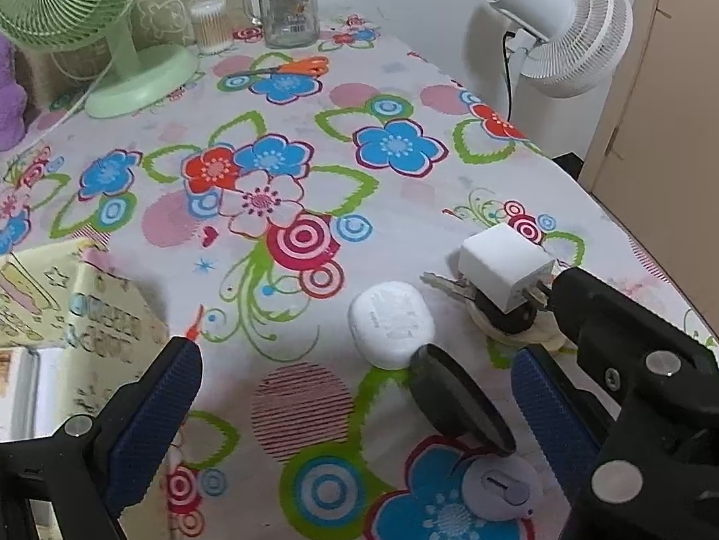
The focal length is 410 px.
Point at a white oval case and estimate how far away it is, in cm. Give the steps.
Pixel: (390, 323)
Opposite edges: (355, 344), (427, 308)
Size in pixels = sqrt((427 - 355)^2 + (344 - 308)^2) = 80 px
Physical size: about 4.6 cm
Depth = focal length * physical size / size in pixels = 410 * 4.6 / 80 = 23.6 cm
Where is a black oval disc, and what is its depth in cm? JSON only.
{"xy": [458, 403], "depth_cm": 17.0}
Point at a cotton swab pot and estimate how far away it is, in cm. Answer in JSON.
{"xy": [211, 24], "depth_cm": 49.5}
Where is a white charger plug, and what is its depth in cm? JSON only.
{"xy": [504, 263], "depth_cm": 22.0}
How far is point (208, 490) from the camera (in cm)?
17.6
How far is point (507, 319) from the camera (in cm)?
22.2
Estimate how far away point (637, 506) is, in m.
0.034
